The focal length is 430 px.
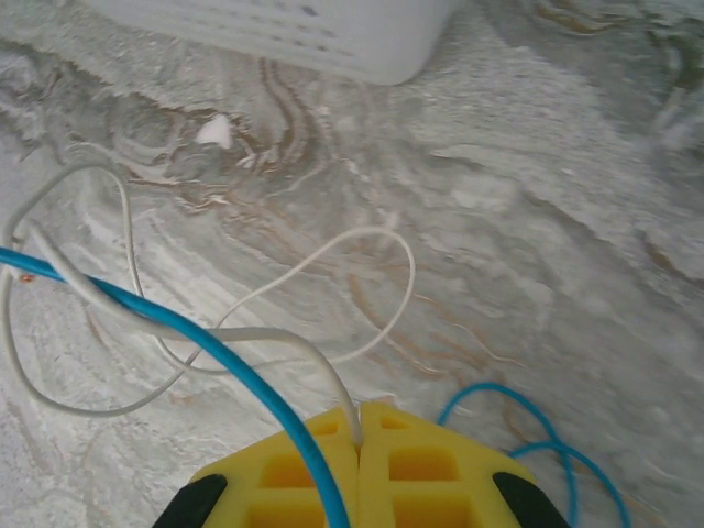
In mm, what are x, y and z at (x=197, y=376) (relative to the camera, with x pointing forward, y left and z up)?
(182, 66, -48)

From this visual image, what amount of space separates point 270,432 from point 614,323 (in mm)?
130

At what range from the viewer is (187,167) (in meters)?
0.212

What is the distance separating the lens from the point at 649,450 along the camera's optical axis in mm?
130

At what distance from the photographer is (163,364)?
18.8 centimetres

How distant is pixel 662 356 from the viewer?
5.30 inches

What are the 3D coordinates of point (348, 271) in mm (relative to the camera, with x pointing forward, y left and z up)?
(173, 2, -3)

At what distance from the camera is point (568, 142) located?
16.0cm

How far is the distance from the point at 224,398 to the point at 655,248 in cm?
16.9

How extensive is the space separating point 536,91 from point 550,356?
0.103 m

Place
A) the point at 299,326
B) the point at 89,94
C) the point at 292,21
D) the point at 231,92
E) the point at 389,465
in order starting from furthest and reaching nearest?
the point at 89,94, the point at 231,92, the point at 299,326, the point at 292,21, the point at 389,465

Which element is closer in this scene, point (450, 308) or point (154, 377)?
point (450, 308)

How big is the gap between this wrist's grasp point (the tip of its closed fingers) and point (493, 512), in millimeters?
42

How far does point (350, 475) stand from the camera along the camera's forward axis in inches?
2.51

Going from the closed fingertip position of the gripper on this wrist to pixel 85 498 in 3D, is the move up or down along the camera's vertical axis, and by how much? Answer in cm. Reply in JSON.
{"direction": "down", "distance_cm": 6.5}

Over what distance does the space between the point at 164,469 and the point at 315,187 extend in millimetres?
133

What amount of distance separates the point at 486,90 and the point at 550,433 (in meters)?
0.132

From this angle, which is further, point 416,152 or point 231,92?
point 231,92

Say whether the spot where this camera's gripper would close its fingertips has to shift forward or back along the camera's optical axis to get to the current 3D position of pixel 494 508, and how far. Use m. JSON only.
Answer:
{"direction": "back", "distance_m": 0.038}

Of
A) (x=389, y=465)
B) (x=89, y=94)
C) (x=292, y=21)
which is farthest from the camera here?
(x=89, y=94)

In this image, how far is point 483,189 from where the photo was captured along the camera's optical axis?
0.542ft

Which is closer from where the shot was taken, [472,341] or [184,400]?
[472,341]

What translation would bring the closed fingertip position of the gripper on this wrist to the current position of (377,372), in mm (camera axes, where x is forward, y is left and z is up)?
(67, -8, -5)

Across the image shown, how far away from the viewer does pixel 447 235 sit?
0.542 feet

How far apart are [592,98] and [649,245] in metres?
0.060

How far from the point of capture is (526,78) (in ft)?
0.563

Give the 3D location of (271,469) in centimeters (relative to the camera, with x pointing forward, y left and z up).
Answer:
(7.0, 1.4, -3.4)
